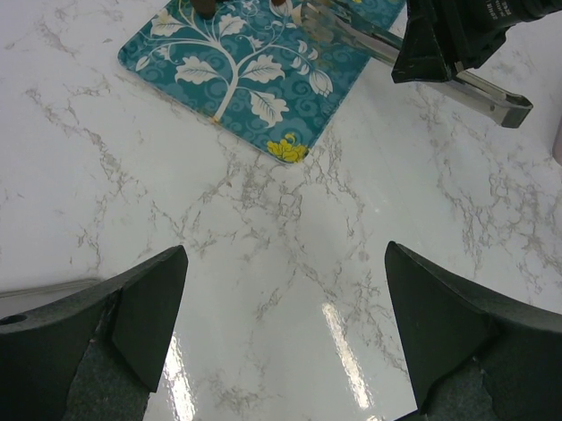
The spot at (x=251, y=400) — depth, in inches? 13
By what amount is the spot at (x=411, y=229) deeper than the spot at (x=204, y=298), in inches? 2
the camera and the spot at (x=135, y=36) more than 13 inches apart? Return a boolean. true
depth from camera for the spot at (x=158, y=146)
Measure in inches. 16
